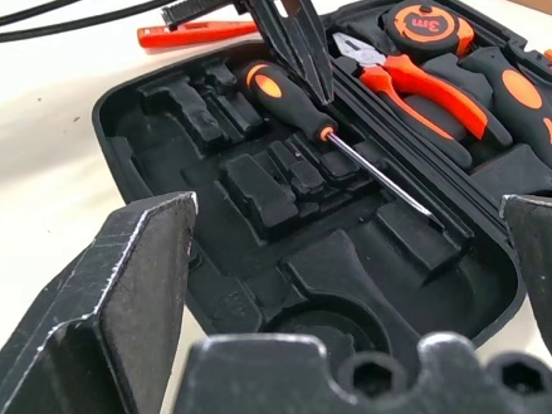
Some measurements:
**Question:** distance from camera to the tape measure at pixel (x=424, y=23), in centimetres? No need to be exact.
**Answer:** Roughly 36 cm.

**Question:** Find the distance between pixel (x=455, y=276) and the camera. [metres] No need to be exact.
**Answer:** It's roughly 0.24 m from the lens.

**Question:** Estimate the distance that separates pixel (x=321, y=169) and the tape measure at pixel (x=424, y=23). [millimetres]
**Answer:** Somewhere around 163 mm.

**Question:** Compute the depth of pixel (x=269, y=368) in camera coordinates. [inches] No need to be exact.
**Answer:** About 2 in from the camera.

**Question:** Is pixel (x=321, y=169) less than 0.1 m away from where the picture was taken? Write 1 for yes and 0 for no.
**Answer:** 0

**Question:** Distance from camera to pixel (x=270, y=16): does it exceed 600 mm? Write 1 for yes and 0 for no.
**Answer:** 0

